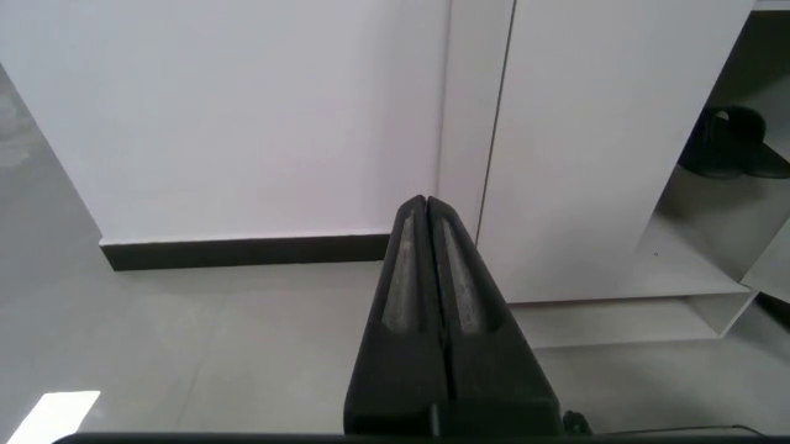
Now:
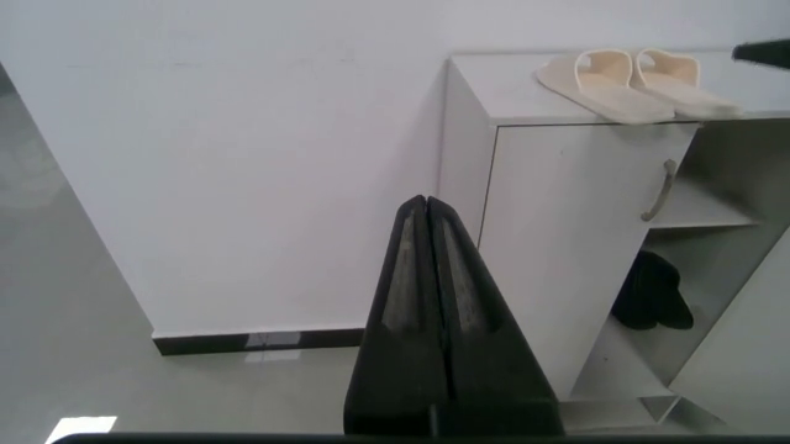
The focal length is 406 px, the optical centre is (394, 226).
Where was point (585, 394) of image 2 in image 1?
[634, 291]
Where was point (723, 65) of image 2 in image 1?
out of view
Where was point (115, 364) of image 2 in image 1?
[56, 279]
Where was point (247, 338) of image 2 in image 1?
[217, 248]
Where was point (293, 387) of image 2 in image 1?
[271, 300]
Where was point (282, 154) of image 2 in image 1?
out of view
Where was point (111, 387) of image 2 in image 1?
[48, 303]
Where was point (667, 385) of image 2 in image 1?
[738, 279]
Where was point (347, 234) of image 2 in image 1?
[334, 93]
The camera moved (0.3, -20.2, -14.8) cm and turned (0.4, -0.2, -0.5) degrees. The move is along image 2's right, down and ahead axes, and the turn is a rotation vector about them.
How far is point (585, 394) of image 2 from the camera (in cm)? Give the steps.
Match in image 1: (634, 291)
Lens distortion: small
Without the rotation = (634, 291) rotated by (-0.4, 0.2, 0.5) degrees = (636, 296)
Shift in y = 296 − 394 = -98 px
Pixels from centre = 296 − 226 = 70 px
Depth = (focal length × move down − pixels from centre × move ahead) ÷ shift = (406 × (-20.2) − 70 × (-14.8)) ÷ (-98) = (-8201.2 − (-1036)) ÷ (-98) = -7165.2 ÷ (-98) = 73.1 cm
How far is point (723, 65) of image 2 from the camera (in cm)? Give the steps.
Match in image 1: out of view, so can't triangulate
Estimated depth ≈ 50.2 cm
